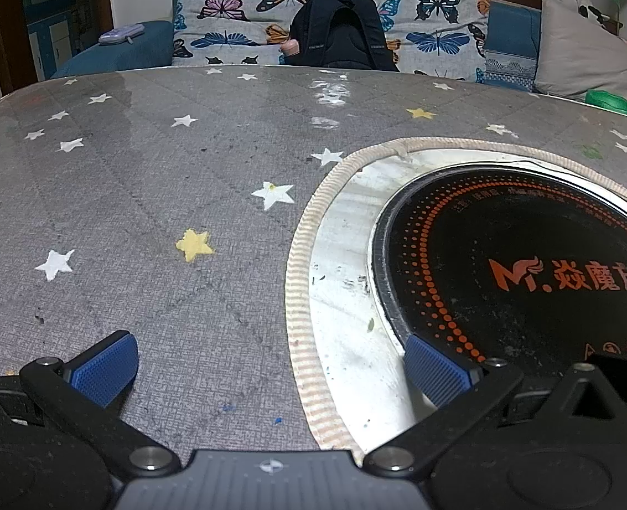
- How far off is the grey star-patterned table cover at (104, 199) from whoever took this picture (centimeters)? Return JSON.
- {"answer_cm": 22.6}
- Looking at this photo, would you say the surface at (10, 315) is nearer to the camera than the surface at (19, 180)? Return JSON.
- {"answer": true}
